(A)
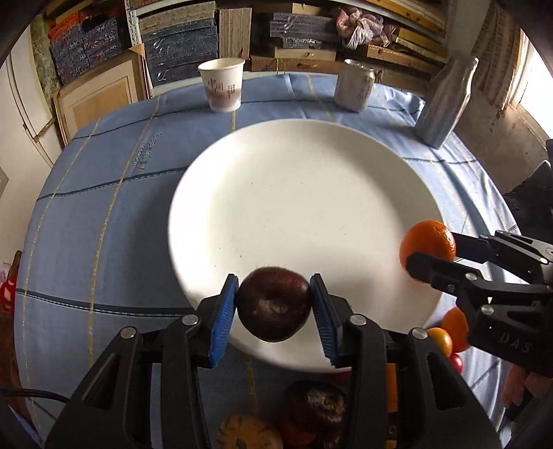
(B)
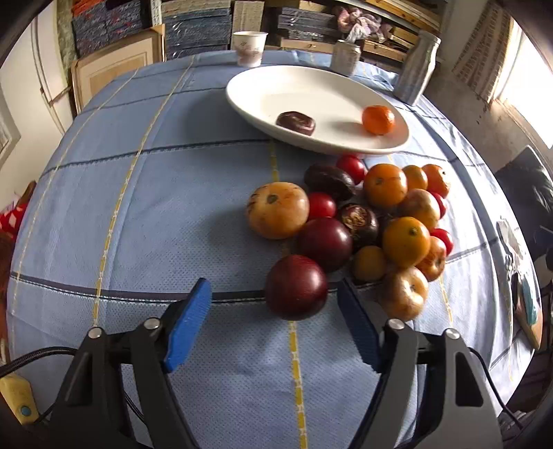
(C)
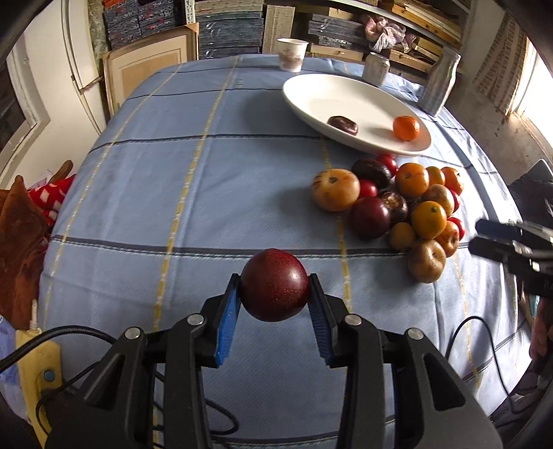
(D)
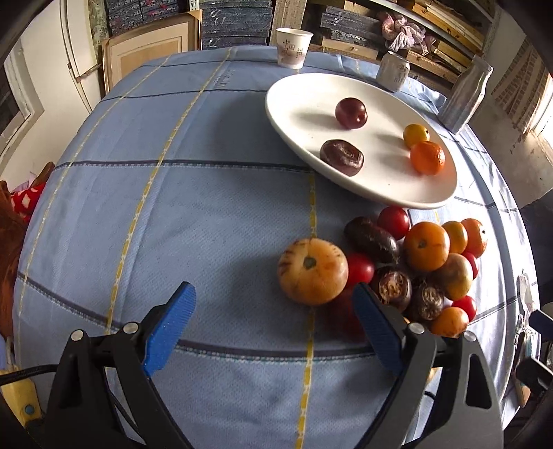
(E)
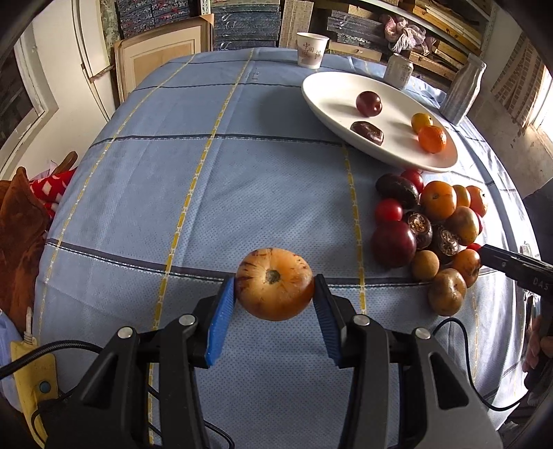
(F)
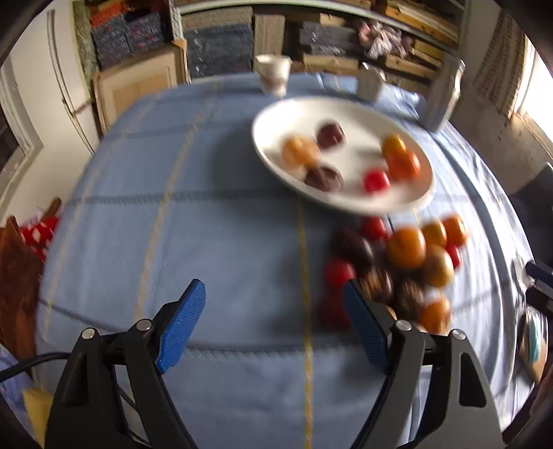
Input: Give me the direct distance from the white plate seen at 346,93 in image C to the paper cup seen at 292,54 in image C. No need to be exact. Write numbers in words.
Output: Seventeen centimetres
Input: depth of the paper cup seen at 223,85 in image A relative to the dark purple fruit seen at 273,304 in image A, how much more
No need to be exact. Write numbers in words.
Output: Sixteen centimetres
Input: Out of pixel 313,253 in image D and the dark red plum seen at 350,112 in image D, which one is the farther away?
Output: The dark red plum seen at 350,112 in image D
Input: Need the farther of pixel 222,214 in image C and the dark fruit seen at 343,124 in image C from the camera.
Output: The dark fruit seen at 343,124 in image C
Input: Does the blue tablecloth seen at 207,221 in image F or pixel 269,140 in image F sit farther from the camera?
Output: Pixel 269,140 in image F
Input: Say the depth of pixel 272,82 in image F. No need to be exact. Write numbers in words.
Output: Thirty-seven centimetres
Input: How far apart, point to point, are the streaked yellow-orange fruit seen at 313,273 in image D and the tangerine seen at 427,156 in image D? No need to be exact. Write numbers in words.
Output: Nineteen centimetres
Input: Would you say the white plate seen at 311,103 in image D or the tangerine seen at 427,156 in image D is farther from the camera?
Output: The white plate
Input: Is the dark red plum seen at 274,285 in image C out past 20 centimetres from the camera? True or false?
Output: False
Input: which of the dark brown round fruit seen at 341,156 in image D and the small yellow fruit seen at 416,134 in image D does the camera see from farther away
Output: The small yellow fruit
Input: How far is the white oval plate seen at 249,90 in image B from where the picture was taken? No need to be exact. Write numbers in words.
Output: Twenty-six centimetres
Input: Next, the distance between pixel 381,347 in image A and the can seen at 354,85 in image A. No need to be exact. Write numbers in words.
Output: Thirty-seven centimetres
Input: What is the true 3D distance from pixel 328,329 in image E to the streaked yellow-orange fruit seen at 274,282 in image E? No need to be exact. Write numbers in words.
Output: Four centimetres
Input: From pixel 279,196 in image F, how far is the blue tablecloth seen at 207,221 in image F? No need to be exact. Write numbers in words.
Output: Eight centimetres
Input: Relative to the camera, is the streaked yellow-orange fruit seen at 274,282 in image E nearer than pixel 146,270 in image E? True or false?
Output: True
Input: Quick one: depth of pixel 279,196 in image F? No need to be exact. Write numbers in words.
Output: Twenty-four centimetres
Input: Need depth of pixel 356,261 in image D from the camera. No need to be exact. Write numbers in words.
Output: Fourteen centimetres
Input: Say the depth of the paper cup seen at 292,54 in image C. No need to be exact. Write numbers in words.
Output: Thirty-seven centimetres
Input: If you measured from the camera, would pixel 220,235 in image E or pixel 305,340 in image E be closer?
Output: Pixel 305,340 in image E
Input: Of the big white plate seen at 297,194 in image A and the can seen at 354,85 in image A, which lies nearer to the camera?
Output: The big white plate
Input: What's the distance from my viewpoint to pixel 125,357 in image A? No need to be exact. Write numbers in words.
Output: Five centimetres
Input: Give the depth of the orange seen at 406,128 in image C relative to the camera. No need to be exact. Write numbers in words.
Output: Twenty-five centimetres
